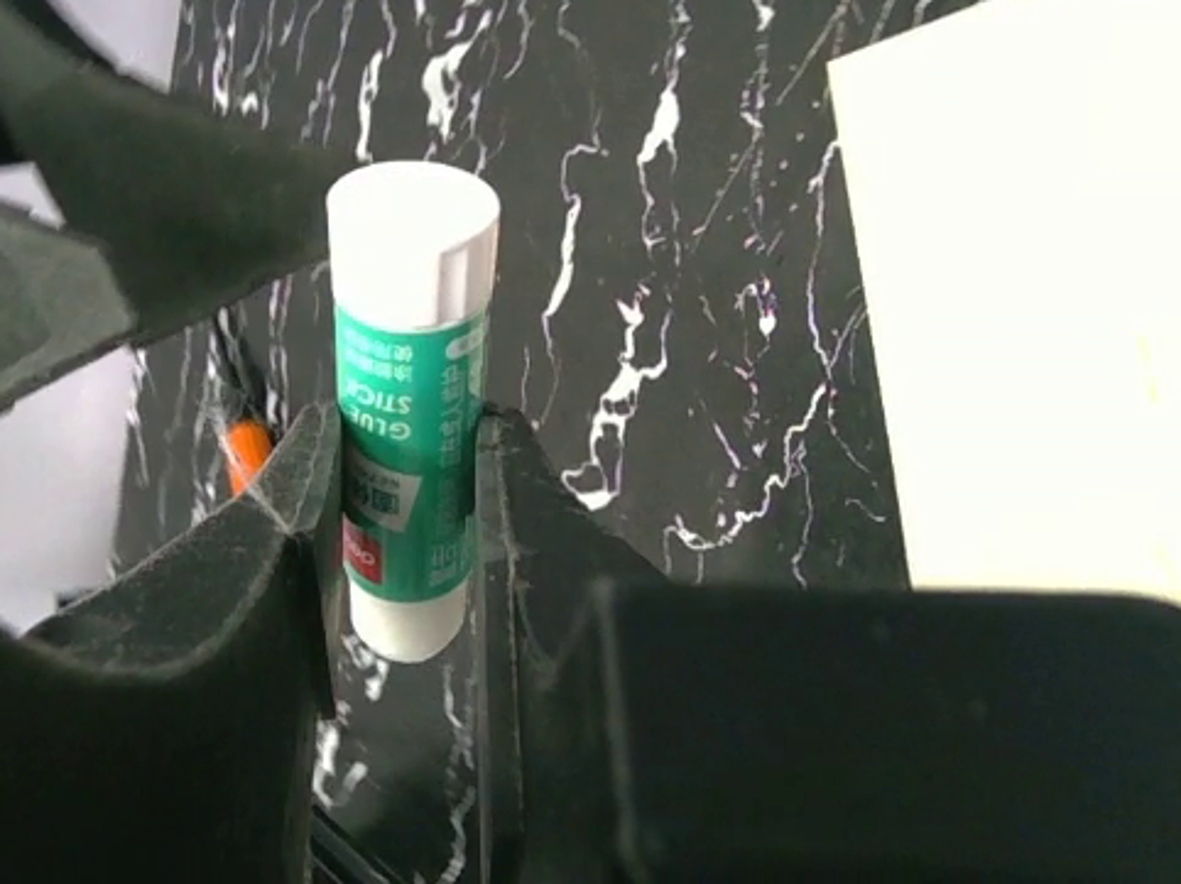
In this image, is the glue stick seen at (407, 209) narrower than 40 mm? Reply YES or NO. YES
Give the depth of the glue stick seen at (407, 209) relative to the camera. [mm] 122
